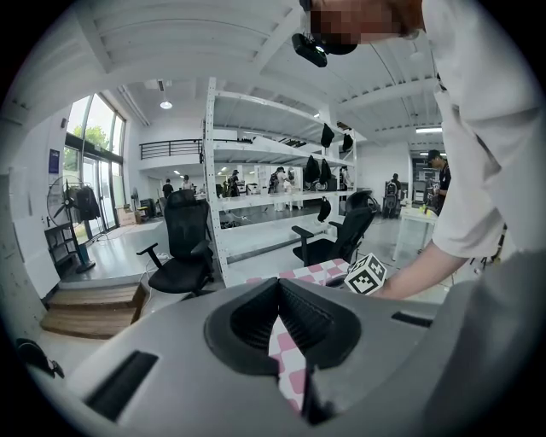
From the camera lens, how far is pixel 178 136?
409.4 cm

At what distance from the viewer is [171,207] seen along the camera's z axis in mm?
1092

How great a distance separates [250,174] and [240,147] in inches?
223.01

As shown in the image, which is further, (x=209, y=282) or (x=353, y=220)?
(x=209, y=282)

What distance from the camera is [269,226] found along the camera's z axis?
152.6 cm

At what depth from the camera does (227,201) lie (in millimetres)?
924

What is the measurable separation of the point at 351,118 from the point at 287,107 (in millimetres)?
2568

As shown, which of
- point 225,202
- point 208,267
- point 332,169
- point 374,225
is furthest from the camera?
point 374,225

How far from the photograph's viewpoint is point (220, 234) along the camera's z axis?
875 millimetres

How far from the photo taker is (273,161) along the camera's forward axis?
60.30 inches

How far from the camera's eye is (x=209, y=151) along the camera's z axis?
29.03 inches

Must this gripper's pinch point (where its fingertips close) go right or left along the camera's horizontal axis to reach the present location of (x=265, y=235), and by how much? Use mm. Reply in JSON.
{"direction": "left", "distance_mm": 91}

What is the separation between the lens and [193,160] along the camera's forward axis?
16.392ft

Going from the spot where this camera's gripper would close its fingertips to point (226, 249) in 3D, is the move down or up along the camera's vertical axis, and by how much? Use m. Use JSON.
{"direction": "down", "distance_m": 0.210}

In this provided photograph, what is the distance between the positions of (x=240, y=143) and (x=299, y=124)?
0.849 metres

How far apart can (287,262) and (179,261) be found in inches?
47.97

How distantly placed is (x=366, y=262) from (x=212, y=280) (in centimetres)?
165.3

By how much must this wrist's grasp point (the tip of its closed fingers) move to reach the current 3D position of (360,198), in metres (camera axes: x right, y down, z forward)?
(0.609, -0.179, 0.708)

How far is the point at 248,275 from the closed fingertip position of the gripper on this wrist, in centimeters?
138.1

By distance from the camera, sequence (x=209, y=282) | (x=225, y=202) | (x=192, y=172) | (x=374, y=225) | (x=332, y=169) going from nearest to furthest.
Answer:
(x=225, y=202)
(x=209, y=282)
(x=332, y=169)
(x=374, y=225)
(x=192, y=172)

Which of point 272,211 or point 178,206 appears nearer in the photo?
point 178,206

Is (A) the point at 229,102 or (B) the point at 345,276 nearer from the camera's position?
(B) the point at 345,276

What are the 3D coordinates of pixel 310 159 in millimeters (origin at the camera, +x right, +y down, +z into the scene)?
(350, -544, 1146)

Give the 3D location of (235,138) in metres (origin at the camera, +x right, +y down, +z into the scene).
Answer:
(-1.979, -3.888, 5.743)

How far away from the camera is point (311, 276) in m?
0.639

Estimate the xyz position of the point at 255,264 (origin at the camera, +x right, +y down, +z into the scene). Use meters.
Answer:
(-0.235, 0.602, 1.532)

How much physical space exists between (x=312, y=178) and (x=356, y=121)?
2.848 m
